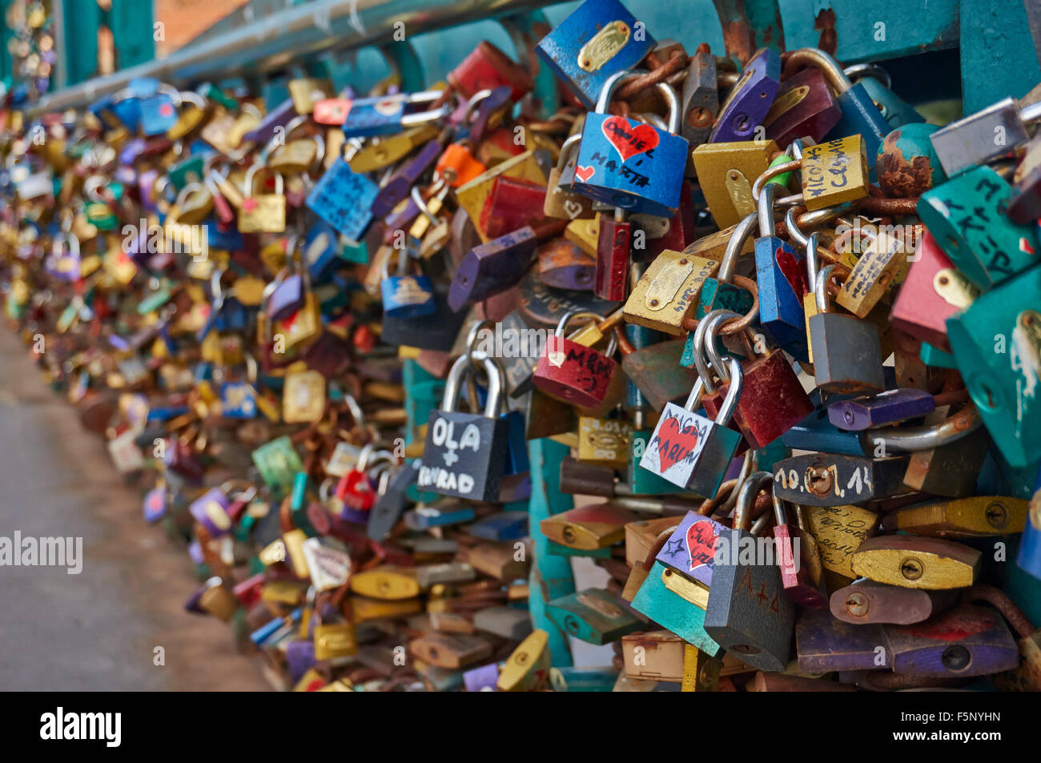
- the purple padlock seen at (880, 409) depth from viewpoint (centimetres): 58.0
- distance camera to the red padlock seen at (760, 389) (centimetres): 60.8
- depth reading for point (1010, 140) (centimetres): 54.7
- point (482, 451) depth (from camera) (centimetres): 73.3
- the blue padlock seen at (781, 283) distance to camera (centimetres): 60.3
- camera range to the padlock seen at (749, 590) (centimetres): 60.5
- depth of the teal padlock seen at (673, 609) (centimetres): 64.1
